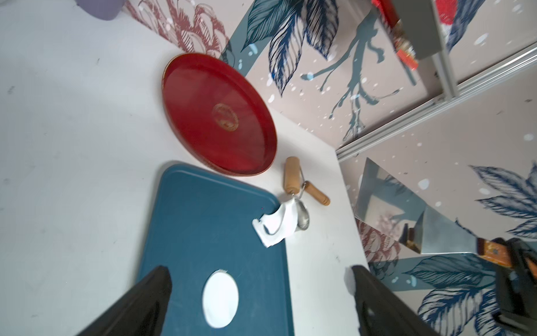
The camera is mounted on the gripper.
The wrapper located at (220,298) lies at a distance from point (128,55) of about 422 mm.
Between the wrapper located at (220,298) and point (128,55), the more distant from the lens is point (128,55).
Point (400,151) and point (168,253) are 815 mm apart.
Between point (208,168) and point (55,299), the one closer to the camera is point (55,299).
